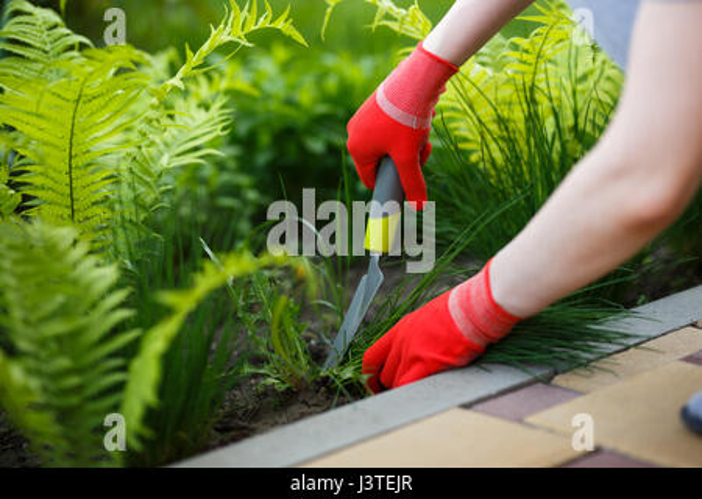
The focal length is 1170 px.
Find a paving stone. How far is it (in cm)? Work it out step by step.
Position in the image: (456, 446)
Edges: (306, 465), (568, 440)
Apparent size = sqrt((568 - 306)**2 + (465 - 440)**2) = 263 px
Real size ~ 20.4 cm
Depth = focal length * real size / apparent size = 1170 * 20.4 / 263 = 90.8 cm
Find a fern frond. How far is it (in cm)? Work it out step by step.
Position in the image: (170, 328)
Edges: (122, 414), (241, 253)
Apparent size = sqrt((241 - 122)**2 + (414 - 253)**2) = 200 px
Real size ~ 14.1 cm
Depth = focal length * real size / apparent size = 1170 * 14.1 / 200 = 82.5 cm
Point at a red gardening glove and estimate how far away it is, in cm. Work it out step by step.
Position in the image: (400, 122)
Edges: (372, 187), (425, 50)
Apparent size = sqrt((425 - 372)**2 + (187 - 50)**2) = 147 px
Real size ~ 14.4 cm
Depth = focal length * real size / apparent size = 1170 * 14.4 / 147 = 114.6 cm
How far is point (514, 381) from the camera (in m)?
1.012
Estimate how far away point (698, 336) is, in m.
1.103
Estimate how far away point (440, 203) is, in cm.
137.3
